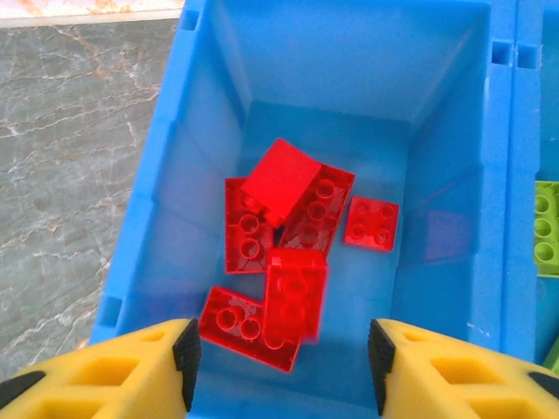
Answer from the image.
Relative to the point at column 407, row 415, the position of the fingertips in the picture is higher.
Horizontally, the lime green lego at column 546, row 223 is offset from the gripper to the right.
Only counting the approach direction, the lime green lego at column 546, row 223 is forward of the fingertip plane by 12.9 cm.
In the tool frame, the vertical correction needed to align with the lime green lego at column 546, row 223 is 3.6 cm down.
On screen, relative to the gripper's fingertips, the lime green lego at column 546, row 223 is higher.
